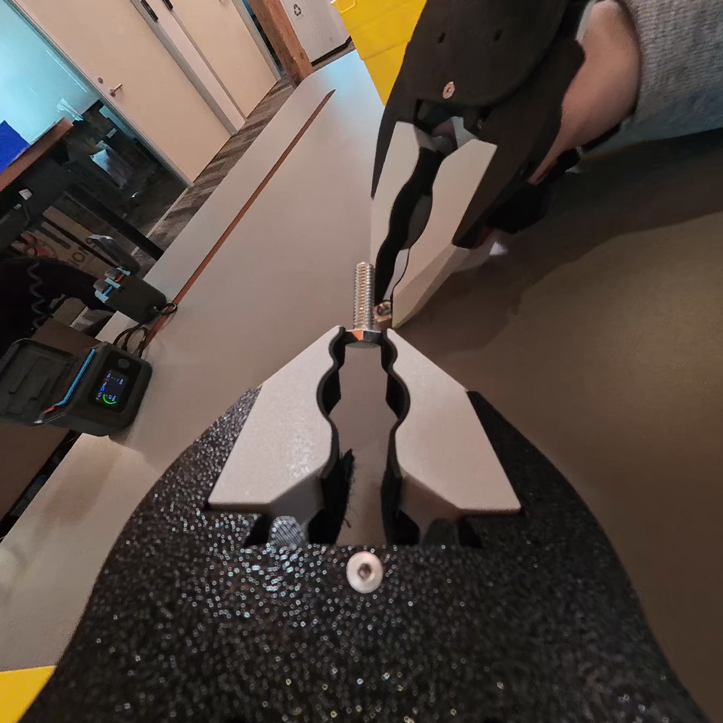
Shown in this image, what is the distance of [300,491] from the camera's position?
6.7 centimetres

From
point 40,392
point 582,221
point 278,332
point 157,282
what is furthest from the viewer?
point 157,282

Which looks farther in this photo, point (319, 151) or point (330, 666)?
point (319, 151)

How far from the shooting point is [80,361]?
0.274 m

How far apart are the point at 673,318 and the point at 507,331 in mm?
64

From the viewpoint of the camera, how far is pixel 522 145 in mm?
118

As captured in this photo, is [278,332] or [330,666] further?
[278,332]

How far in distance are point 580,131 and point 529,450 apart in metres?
0.157

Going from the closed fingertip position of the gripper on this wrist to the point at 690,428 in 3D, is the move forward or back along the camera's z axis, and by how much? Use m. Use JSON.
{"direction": "back", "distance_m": 0.041}

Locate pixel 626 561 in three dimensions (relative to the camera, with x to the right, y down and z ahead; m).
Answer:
(0.089, 0.067, 0.102)

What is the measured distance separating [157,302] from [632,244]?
1.521 feet

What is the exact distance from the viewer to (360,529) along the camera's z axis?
14.7cm

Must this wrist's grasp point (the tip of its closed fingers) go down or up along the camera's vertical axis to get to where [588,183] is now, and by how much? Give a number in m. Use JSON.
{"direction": "up", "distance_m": 0.094}

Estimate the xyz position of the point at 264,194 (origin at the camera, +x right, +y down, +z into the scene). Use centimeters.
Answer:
(-13.9, -23.8, 43.2)

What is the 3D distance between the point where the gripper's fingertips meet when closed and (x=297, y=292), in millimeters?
141

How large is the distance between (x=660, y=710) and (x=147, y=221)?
4430mm

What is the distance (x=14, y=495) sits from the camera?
362 millimetres

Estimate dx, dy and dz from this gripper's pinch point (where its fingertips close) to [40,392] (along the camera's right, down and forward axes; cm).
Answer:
(-29.2, 4.3, 12.3)

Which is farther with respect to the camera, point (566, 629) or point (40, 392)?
point (40, 392)

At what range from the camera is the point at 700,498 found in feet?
0.333

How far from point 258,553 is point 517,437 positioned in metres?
0.066

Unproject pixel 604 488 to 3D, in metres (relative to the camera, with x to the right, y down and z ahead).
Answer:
(0.091, 0.047, 0.114)

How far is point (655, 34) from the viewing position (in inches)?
4.74

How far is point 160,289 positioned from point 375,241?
1.267 ft

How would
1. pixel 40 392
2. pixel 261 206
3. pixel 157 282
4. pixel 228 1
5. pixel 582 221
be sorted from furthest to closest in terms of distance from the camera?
1. pixel 228 1
2. pixel 157 282
3. pixel 261 206
4. pixel 40 392
5. pixel 582 221

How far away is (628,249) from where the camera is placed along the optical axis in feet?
0.506

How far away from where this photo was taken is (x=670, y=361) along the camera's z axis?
12.4cm
